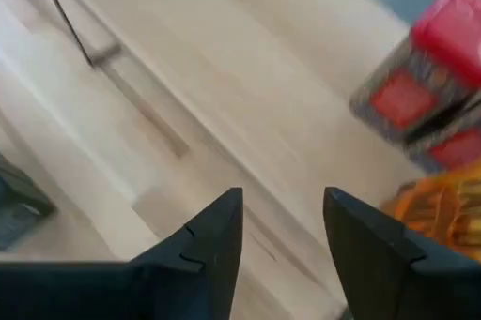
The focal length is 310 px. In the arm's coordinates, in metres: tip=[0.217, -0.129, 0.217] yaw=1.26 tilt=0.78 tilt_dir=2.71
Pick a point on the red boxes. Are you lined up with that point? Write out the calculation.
Red boxes: at (456, 71)
Going straight down, the gripper lands at: (243, 254)
Error right in the picture ≈ 0.088 m
Error up in the picture ≈ 0.068 m
Picture right, in the arm's axes = (cos(yaw), sin(yaw)) = (cos(1.26), sin(1.26)) = (0.306, 0.952)
Picture up, in the arm's axes = (-sin(yaw), cos(yaw)) = (-0.952, 0.306)
Move = error right × picture right + error up × picture up = 0.088 × (0.306, 0.952) + 0.068 × (-0.952, 0.306) = (-0.038, 0.105) m
Target = tip + move = (0.217, -0.129) + (-0.038, 0.105) = (0.179, -0.024) m
Length of the move = √((-0.038)² + 0.105²) = 0.112 m
Lined up (within 0.02 m)? 0.112 ≥ 0.02, so no
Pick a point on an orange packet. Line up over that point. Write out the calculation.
Orange packet: at (470, 212)
Going straight down, the gripper lands at: (243, 254)
Error right in the picture ≈ 0.077 m
Error up in the picture ≈ -0.001 m
Picture right, in the arm's axes = (cos(yaw), sin(yaw)) = (cos(1.26), sin(1.26)) = (0.306, 0.952)
Picture up, in the arm's axes = (-sin(yaw), cos(yaw)) = (-0.952, 0.306)
Move = error right × picture right + error up × picture up = 0.077 × (0.306, 0.952) + (-0.001) × (-0.952, 0.306) = (0.025, 0.073) m
Target = tip + move = (0.217, -0.129) + (0.025, 0.073) = (0.242, -0.056) m
Length of the move = √(0.025² + 0.073²) = 0.077 m
Already lined up (within 0.02 m)? 0.077 ≥ 0.02, so no
